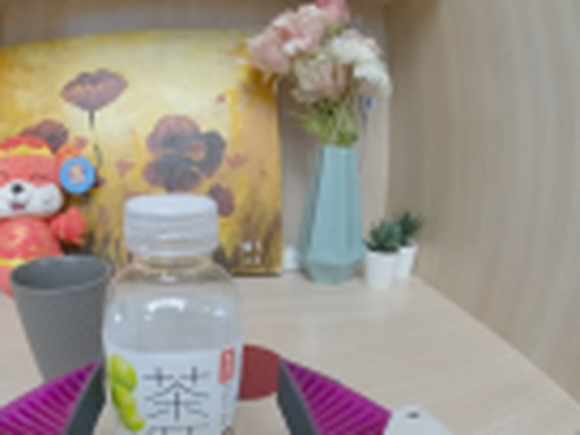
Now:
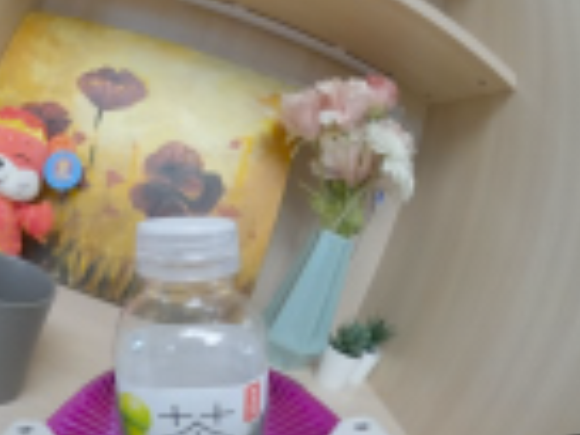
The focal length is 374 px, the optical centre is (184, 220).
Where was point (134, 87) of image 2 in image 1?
[113, 81]
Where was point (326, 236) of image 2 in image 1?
[329, 152]
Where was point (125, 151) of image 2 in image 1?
[126, 139]
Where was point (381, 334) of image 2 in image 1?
[411, 226]
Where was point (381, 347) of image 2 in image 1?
[415, 238]
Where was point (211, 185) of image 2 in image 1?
[212, 142]
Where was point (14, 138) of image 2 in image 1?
[24, 162]
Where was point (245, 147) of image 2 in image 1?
[230, 98]
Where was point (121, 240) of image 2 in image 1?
hidden
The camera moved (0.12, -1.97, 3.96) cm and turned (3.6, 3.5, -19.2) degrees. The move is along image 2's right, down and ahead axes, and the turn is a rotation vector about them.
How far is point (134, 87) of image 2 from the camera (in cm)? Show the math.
Same point in image 1: (113, 81)
Lens distortion: too large to triangulate
Depth ≈ 53.3 cm
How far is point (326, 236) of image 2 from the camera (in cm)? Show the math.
Same point in image 1: (329, 152)
Lens distortion: too large to triangulate
Depth ≈ 46.7 cm
